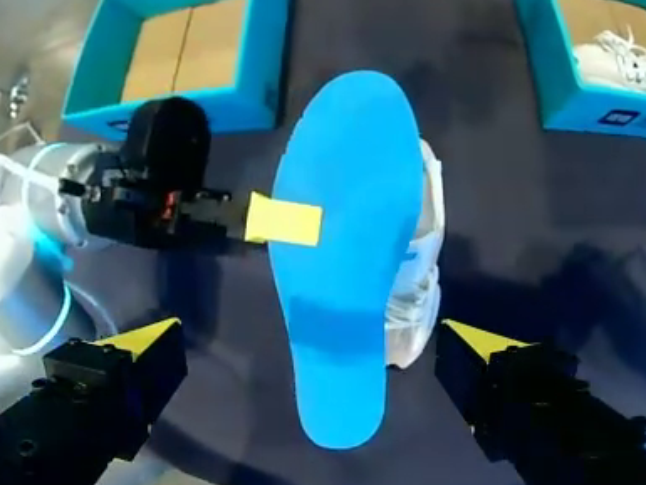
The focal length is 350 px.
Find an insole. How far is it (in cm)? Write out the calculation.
Position in the image: (349, 161)
Endpoints: (268, 245), (397, 268)
Span in the image = √((397 − 268)² + (268 − 245)²) = 131 px
Actual span ≈ 7.5 cm
Depth = focal length × actual span / span in the image = 350 × 7.5 / 131 = 20.0 cm
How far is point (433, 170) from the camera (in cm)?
38.4
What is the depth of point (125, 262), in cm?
58.3
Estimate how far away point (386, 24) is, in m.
0.52
